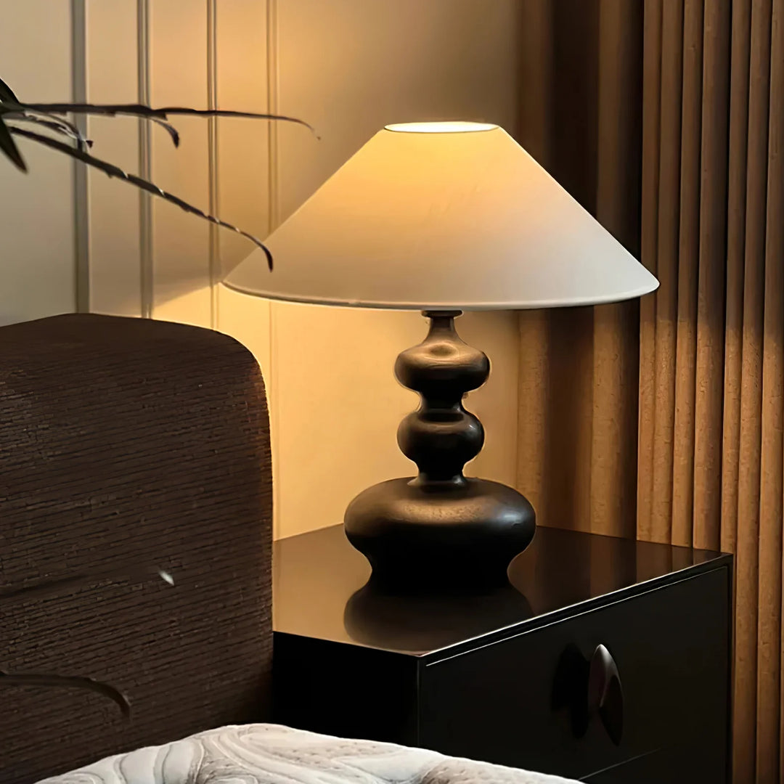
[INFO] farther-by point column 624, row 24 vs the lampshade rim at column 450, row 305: 0.65 m
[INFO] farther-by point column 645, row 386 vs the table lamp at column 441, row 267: 0.65 m
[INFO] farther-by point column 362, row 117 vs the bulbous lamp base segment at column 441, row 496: 0.35 m
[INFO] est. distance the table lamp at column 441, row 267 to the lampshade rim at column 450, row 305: 0.05 m
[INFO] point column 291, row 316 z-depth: 2.30 m
